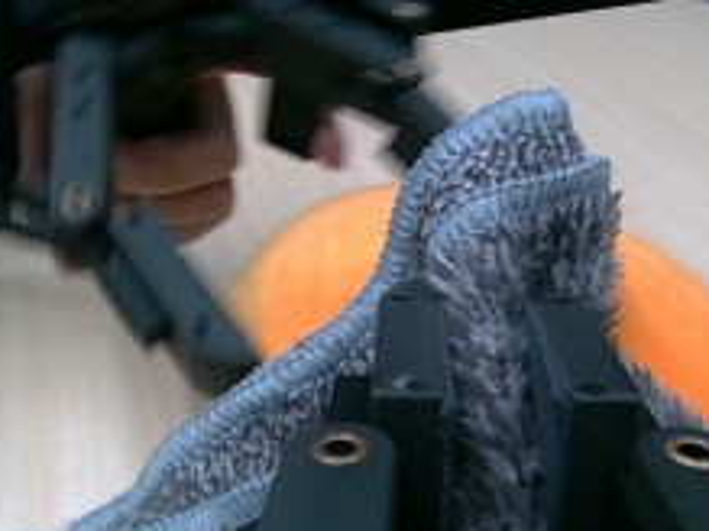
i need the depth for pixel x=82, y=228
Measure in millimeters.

139 millimeters

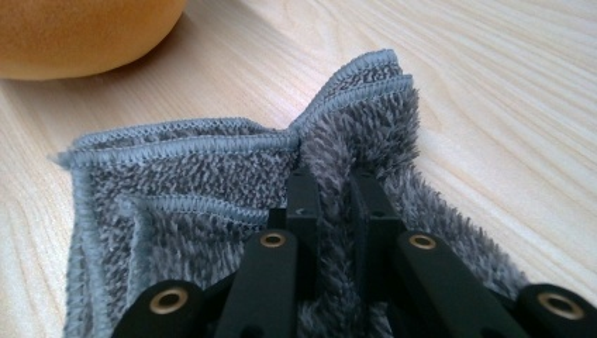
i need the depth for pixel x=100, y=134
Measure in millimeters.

111 millimeters

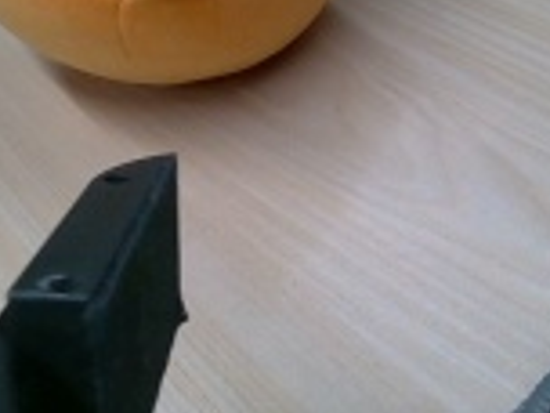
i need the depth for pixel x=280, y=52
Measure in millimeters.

279 millimeters

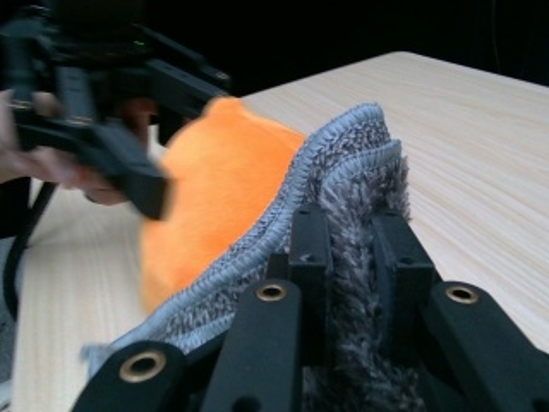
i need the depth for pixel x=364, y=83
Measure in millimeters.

544 millimeters

